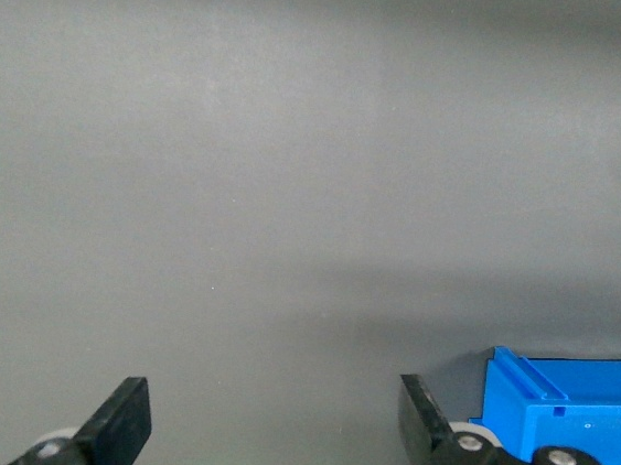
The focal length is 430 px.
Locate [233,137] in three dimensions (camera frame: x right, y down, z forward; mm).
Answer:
(-101, -124, 559)

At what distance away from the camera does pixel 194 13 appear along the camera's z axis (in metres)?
0.534

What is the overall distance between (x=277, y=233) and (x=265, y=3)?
287mm

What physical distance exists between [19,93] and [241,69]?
11.34 inches

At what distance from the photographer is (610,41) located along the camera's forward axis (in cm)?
54.0

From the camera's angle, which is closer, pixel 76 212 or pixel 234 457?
pixel 76 212

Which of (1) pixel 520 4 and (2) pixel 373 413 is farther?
(2) pixel 373 413

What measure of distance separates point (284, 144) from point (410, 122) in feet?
0.543

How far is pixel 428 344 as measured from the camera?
1.976 ft

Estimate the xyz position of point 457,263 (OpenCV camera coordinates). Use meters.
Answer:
(0.200, 0.043, 0.584)

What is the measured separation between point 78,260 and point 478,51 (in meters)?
0.594

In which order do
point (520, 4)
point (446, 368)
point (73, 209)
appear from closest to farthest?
point (520, 4) → point (73, 209) → point (446, 368)

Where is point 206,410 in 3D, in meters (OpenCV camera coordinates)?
(-0.152, 0.262, 0.617)

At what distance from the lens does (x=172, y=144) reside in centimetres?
56.2

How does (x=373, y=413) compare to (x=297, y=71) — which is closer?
(x=297, y=71)

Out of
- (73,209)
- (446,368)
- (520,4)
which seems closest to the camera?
(520,4)

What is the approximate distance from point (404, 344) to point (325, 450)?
201 millimetres

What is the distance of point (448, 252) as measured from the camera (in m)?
0.582

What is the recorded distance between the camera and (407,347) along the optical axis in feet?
1.978

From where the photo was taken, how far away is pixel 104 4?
52.8 cm

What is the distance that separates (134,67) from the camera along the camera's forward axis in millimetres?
540

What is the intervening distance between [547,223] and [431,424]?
54.6cm

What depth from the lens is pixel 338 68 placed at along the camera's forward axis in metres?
0.543
